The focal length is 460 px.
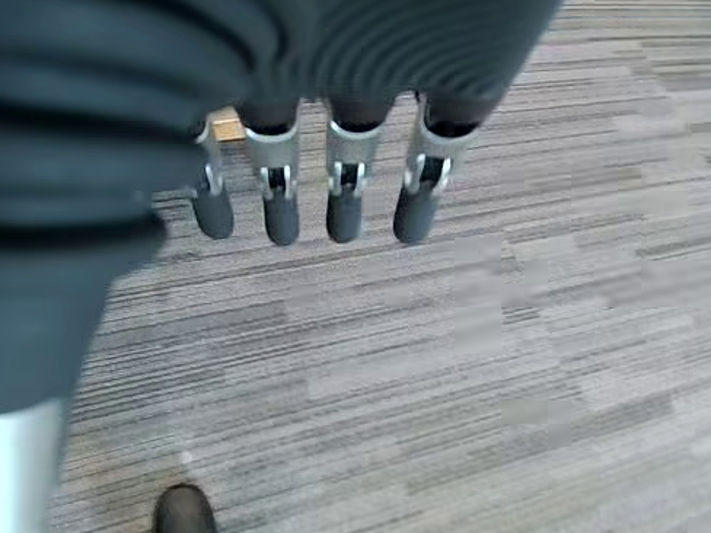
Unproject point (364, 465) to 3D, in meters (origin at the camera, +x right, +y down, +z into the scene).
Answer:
(0.013, 0.277, 0.628)

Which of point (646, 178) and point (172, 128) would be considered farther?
point (646, 178)

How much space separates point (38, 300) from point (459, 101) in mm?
84

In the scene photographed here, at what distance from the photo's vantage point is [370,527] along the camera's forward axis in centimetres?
60.2

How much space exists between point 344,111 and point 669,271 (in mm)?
970

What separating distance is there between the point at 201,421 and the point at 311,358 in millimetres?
176

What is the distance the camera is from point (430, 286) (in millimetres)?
762

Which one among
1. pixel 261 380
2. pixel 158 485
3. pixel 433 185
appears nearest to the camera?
pixel 433 185

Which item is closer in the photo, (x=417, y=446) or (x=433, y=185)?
(x=433, y=185)

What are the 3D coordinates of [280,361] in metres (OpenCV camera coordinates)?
(-0.107, 0.137, 0.642)

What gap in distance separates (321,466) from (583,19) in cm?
109.2

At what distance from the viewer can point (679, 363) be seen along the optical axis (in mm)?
853

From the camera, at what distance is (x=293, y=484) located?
0.589 metres

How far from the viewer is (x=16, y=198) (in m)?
0.053

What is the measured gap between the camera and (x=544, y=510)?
26.97 inches

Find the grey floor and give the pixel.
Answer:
(547, 414)

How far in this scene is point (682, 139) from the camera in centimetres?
107.5

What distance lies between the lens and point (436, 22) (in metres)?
0.077
